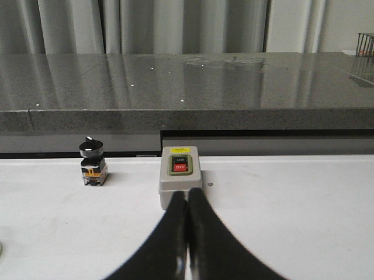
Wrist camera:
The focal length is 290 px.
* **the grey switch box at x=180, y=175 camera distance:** 0.400 metres
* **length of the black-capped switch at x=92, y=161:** 0.076 metres
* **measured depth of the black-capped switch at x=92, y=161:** 0.446 metres
